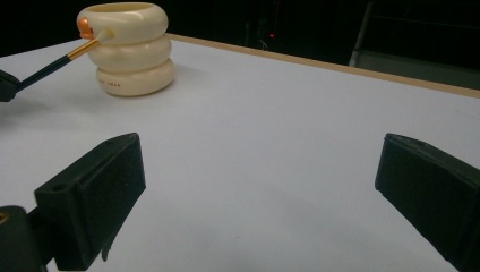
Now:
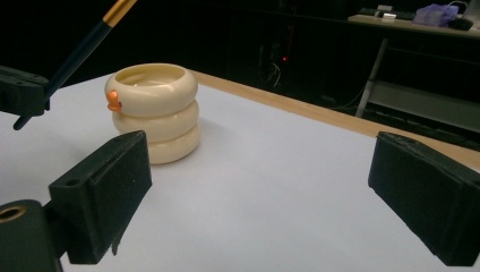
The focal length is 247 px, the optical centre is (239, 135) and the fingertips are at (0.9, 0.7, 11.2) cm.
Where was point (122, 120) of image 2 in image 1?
[96, 50]
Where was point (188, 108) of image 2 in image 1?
[159, 40]
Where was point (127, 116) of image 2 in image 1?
[100, 45]
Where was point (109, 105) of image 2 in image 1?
[81, 33]
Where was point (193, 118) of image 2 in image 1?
[165, 52]
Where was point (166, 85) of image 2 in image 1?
[135, 12]
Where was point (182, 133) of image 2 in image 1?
[155, 65]
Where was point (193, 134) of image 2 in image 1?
[167, 69]
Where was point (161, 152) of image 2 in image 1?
[135, 83]
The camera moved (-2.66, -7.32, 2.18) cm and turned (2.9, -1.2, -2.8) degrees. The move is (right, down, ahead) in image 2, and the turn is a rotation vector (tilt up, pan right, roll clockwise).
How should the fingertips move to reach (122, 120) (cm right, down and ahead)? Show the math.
Same point in image 1: (96, 50)
Lens distortion: small
With the camera's turn undone = (96, 50) rotated by (-2.9, 1.2, 2.8) degrees = (109, 58)
Shift in y = 58 - 120 = -62 px
Pixels from centre = 58 - 135 = -77 px
Depth = (focal length * move down - pixels from centre * move ahead) / shift = (247 * (-7.32) - (-77) * 2.18) / (-62) = (-1808.04 - (-167.86)) / (-62) = -1640.18 / (-62) = 26.5 cm
Right of the camera = (x - centre x) * depth / focal length = (122 - 239) * 26.5 / 247 = -12.6 cm
Down from the camera = (y - centre y) * depth / focal length = (120 - 135) * 26.5 / 247 = -1.6 cm
Offset = (right, down, depth) - fingertips = (-12.6, -1.6, 26.5) - (0.9, 0.7, 11.2) = (-13.5, -2.3, 15.3) cm
Between the fingers? no
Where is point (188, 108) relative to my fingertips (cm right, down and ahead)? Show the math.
Same point in image 1: (159, 40)
Lens distortion: small
With the camera's turn undone = (159, 40) rotated by (-2.9, 1.2, 2.8) degrees = (170, 51)
Shift in y = 51 - 108 = -57 px
Pixels from centre = 51 - 135 = -84 px
Depth = (focal length * move down - pixels from centre * move ahead) / shift = (247 * (-7.32) - (-84) * 2.18) / (-57) = (-1808.04 - (-183.12)) / (-57) = -1624.92 / (-57) = 28.5 cm
Right of the camera = (x - centre x) * depth / focal length = (188 - 239) * 28.5 / 247 = -5.9 cm
Down from the camera = (y - centre y) * depth / focal length = (108 - 135) * 28.5 / 247 = -3.1 cm
Offset = (right, down, depth) - fingertips = (-5.9, -3.1, 28.5) - (0.9, 0.7, 11.2) = (-6.8, -3.8, 17.3) cm
Between the fingers? no
